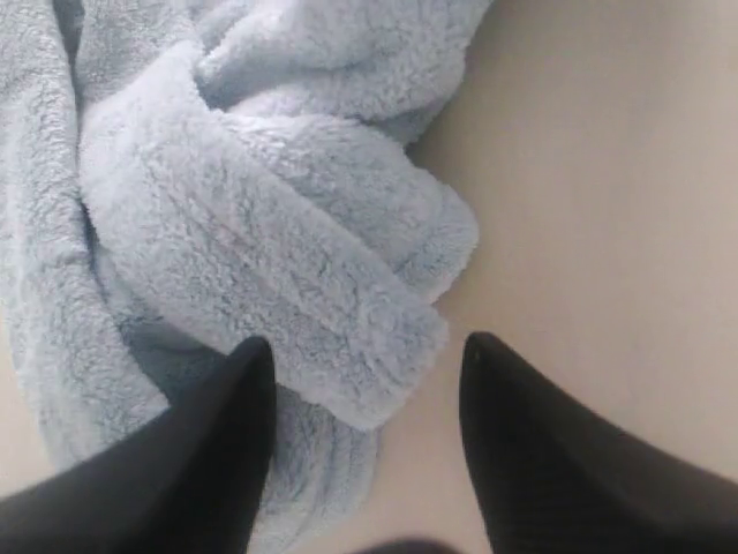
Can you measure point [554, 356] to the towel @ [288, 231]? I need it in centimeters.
8.5 cm
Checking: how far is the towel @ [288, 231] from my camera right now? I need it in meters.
0.146 m
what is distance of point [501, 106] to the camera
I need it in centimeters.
17.4 cm
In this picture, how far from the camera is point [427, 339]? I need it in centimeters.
14.4 cm
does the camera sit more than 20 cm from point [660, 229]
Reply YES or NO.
NO
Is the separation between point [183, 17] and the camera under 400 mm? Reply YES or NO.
YES
